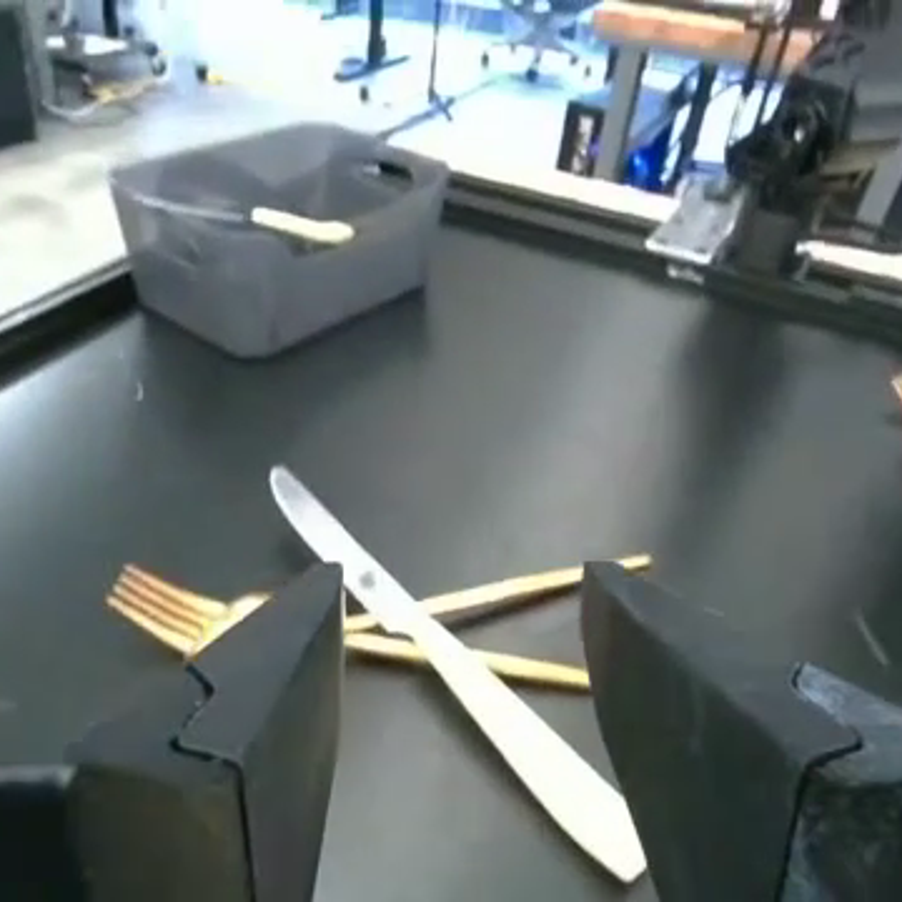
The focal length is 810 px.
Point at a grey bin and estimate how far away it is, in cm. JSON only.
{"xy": [271, 239], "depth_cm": 44.4}
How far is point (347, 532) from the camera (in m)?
0.346
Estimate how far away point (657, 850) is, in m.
0.083
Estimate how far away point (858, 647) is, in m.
0.336
